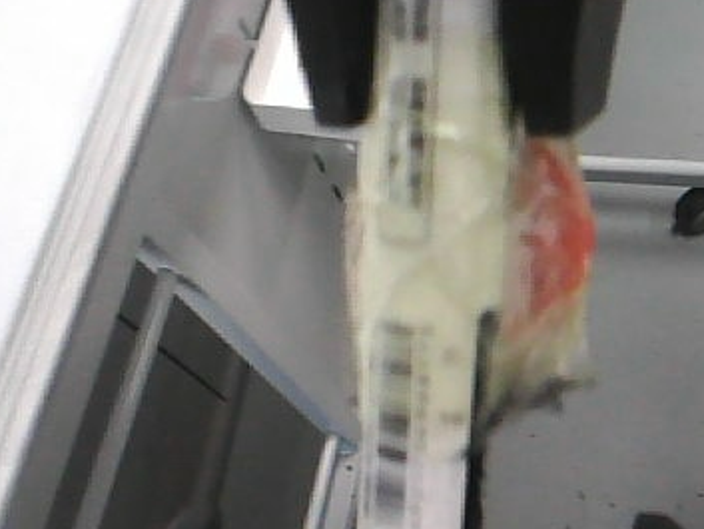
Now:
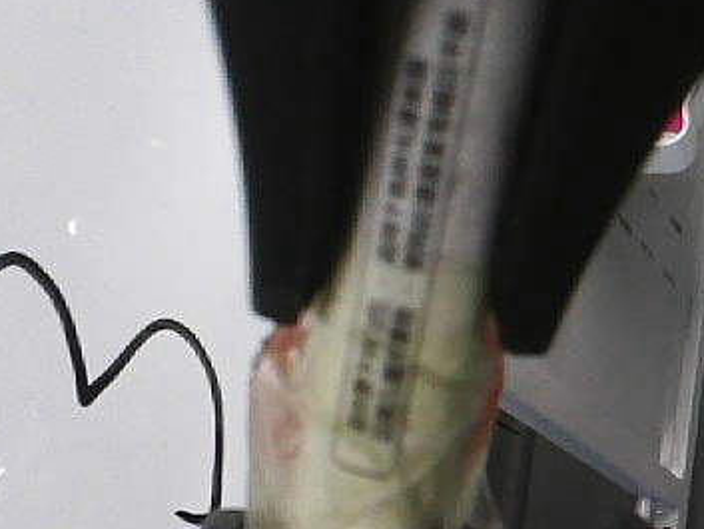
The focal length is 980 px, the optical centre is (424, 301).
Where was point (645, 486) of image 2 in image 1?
[334, 425]
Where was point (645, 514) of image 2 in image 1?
[333, 453]
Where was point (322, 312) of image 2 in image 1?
moved
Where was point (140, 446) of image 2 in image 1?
out of view
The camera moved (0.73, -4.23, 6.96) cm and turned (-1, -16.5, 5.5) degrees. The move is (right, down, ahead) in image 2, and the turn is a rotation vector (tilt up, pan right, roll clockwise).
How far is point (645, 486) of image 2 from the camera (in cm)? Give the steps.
Same point in image 1: (334, 425)
Lens distortion: small
With the camera's turn undone = (334, 425) rotated by (1, 16.5, -5.5) degrees = (630, 404)
Parallax in y = 404 − 486 = -82 px
Pixels from centre = 404 − 301 = 103 px
Depth = (focal length × move down − pixels from centre × move ahead) ÷ parallax = (980 × (-4.23) − 103 × 6.96) ÷ (-82) = (-4145.4 − 716.88) ÷ (-82) = -4862.28 ÷ (-82) = 59.3 cm
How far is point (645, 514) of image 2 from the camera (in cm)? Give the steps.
Same point in image 1: (333, 453)
Lens distortion: small
With the camera's turn undone = (333, 453) rotated by (1, 16.5, -5.5) degrees = (632, 432)
Parallax in y = 432 − 514 = -82 px
Pixels from centre = 432 − 301 = 131 px
Depth = (focal length × move down − pixels from centre × move ahead) ÷ parallax = (980 × (-4.23) − 131 × 6.96) ÷ (-82) = (-4145.4 − 911.76) ÷ (-82) = -5057.16 ÷ (-82) = 61.7 cm
